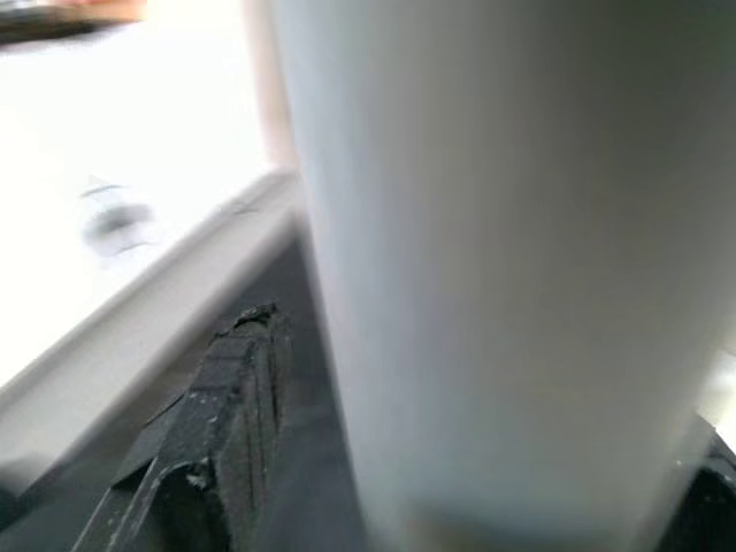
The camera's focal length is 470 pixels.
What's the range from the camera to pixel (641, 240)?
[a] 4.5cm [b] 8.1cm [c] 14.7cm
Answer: a
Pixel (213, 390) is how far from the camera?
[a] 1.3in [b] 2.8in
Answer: b
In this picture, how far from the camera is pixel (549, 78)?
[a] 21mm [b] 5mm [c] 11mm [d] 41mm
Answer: d
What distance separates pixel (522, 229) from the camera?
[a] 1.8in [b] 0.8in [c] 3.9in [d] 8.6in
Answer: a
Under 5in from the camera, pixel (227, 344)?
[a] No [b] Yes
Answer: b
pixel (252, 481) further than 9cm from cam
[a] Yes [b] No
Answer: b
